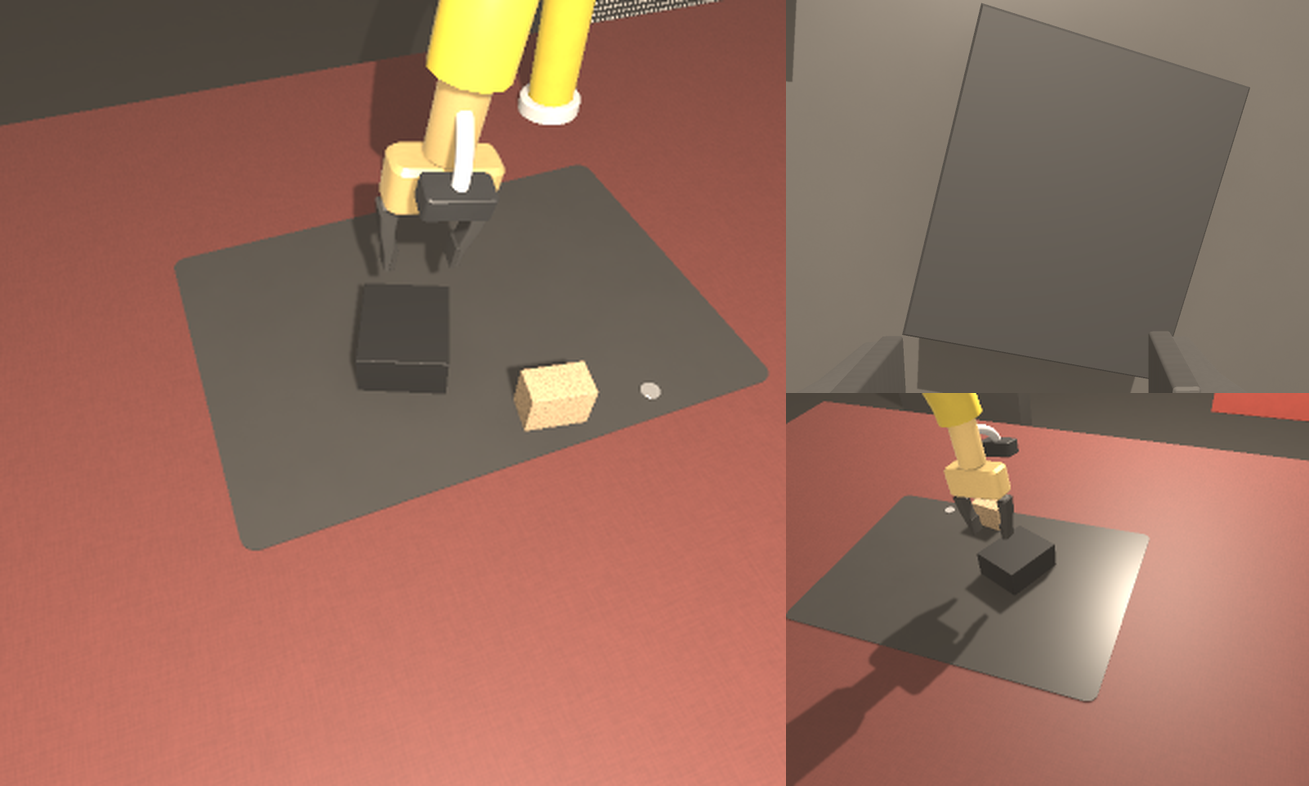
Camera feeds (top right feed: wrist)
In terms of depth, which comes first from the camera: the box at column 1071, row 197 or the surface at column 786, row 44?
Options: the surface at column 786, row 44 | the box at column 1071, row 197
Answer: the box at column 1071, row 197
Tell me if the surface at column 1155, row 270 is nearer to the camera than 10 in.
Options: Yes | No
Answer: Yes
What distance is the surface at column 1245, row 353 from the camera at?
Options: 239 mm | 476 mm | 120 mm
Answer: 239 mm
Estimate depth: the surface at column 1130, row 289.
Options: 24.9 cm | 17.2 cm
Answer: 17.2 cm
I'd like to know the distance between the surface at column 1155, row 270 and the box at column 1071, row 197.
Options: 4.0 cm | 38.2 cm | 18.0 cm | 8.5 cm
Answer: 4.0 cm
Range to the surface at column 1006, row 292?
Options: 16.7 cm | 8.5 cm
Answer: 16.7 cm
